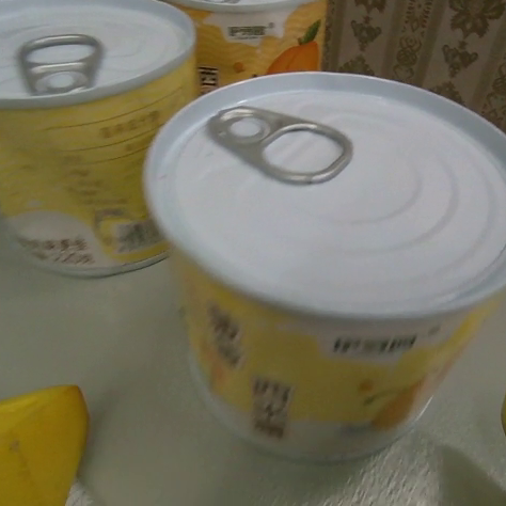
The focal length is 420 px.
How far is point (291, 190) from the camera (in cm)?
7.5
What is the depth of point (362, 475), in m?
0.099
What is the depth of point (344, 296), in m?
0.060
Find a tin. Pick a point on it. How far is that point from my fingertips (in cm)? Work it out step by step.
Where the fingertips would meet: at (294, 402), depth ≈ 9.4 cm
Tin: at (350, 223), depth ≈ 6.9 cm
Ahead = object depth - fingertip depth = 6.9 - 9.4 = -2.5 cm
Right of the fingertips ≈ 0.9 cm
Down from the fingertips ≈ -3.9 cm
Straight-line distance = √(ahead² + right² + down²) = √((-2.5)² + 0.9² + (-3.9)²) = 4.7 cm
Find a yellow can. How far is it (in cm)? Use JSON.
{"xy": [56, 105], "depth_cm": 9.4}
